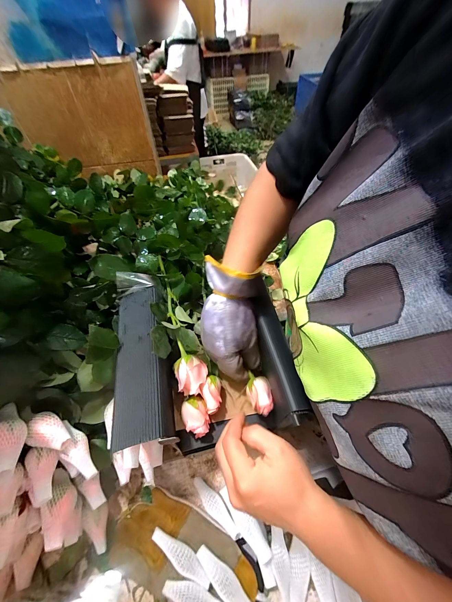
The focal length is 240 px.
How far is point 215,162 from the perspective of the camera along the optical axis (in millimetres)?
2030

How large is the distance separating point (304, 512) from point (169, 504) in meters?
0.24

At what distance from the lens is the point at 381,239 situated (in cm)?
15.7

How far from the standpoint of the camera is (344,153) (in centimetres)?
19.6

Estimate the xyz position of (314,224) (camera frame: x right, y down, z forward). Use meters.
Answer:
(0.078, -0.067, 0.209)

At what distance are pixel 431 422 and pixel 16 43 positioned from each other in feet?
3.65

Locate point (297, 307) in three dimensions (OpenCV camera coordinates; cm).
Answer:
(6.2, 0.6, 20.9)

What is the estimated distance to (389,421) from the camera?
0.14 m

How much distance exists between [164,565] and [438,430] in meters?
0.41

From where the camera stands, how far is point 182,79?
1530mm

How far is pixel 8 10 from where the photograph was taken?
0.58m

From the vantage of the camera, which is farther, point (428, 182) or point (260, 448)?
point (260, 448)

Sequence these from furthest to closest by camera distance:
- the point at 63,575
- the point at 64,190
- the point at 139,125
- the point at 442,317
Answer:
1. the point at 139,125
2. the point at 64,190
3. the point at 63,575
4. the point at 442,317

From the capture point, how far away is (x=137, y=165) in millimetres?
954

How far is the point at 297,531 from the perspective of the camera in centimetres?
21.4

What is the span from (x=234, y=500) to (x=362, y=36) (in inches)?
16.13

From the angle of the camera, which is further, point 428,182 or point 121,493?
point 121,493

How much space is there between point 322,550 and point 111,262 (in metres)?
0.43

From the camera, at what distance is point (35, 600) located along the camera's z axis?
0.31 m

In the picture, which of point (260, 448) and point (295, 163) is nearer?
point (260, 448)

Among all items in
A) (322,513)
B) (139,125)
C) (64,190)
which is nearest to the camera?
(322,513)

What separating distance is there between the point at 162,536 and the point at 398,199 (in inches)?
18.40

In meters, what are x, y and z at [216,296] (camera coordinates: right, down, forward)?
(-0.013, -0.007, 0.330)
